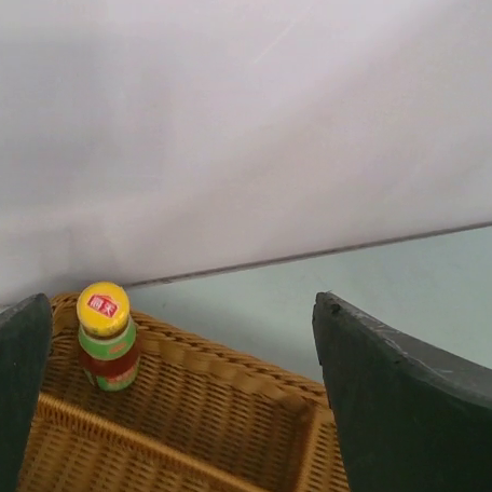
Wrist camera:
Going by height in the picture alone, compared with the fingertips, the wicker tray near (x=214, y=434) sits lower.
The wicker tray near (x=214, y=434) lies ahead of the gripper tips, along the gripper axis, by 0.063 metres.
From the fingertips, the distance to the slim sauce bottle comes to 0.189 metres.
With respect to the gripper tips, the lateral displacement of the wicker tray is 0.028 metres to the right.
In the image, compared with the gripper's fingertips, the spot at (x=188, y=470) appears lower.
